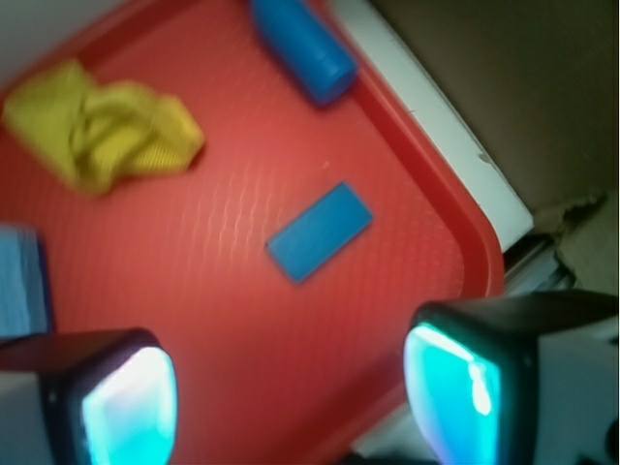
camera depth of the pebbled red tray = 19 centimetres
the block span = 6 centimetres
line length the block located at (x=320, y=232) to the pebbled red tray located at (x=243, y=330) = 8 centimetres
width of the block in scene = 3 centimetres
